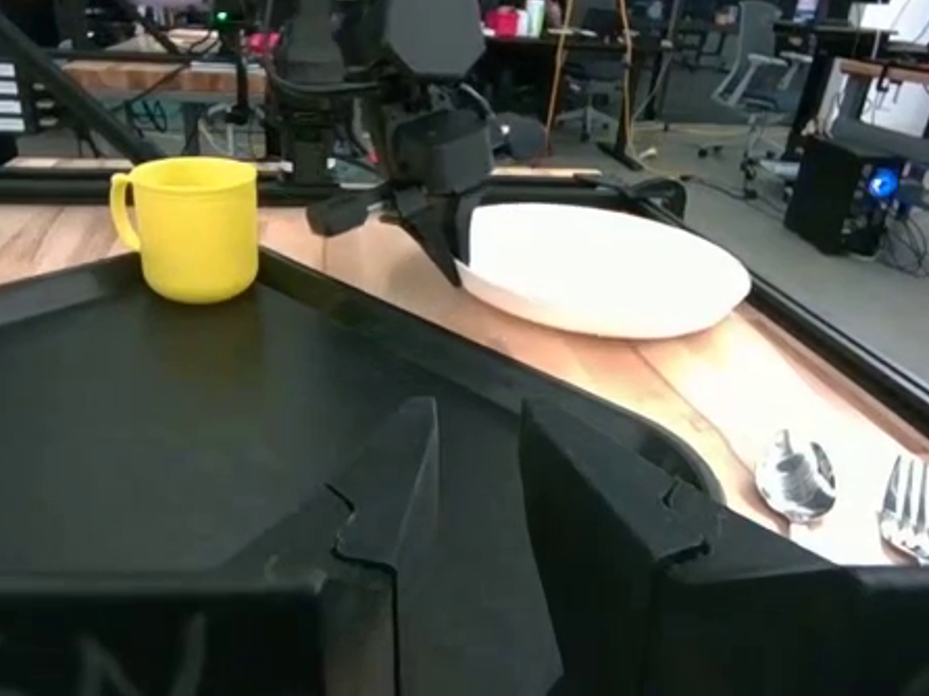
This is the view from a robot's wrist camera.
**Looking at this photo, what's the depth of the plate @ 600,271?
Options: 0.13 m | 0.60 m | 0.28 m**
0.60 m

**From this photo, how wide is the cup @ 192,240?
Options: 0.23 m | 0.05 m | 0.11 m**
0.11 m

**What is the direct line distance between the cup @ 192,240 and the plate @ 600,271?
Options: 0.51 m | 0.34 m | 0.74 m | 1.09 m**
0.34 m

